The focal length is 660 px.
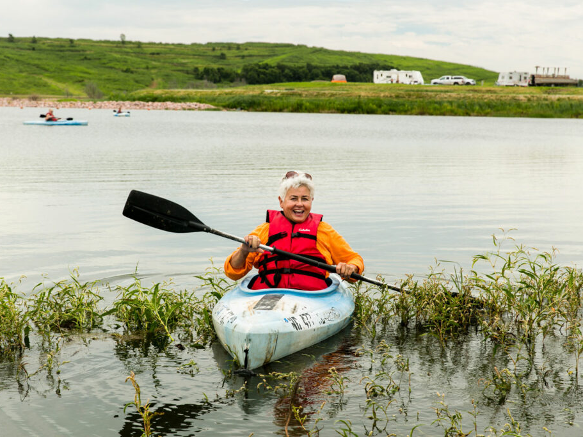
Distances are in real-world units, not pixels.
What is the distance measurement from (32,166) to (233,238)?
16.9 m

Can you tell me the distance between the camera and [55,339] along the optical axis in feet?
23.6

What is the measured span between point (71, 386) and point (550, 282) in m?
5.48

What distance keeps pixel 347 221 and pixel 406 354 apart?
7.13 metres

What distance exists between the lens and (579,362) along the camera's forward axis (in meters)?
6.80

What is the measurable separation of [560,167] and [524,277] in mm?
16402

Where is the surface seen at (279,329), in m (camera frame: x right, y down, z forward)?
(-0.11, 1.09, 6.44)

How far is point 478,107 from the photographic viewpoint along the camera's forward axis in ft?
208

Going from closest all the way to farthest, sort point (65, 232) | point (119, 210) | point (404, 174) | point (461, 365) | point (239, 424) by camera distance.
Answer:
point (239, 424) < point (461, 365) < point (65, 232) < point (119, 210) < point (404, 174)

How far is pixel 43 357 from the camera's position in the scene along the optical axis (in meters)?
6.64

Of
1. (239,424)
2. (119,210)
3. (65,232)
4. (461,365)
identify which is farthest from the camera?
(119,210)

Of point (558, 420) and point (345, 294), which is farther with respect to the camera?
point (345, 294)

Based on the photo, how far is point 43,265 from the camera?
10.2 metres

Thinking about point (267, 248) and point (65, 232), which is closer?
point (267, 248)

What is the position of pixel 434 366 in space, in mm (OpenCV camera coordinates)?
(1437, 1489, 6678)

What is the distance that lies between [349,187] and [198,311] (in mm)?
11502

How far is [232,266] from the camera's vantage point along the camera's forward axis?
7476mm

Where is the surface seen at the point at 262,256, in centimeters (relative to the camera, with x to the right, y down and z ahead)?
(-34, 43, 760)

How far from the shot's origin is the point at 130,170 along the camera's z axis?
21.5 m

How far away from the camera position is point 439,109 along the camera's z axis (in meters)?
63.7

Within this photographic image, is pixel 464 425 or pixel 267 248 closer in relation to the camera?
pixel 464 425

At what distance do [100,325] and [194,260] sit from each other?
10.9 ft

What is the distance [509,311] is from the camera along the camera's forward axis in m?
8.25
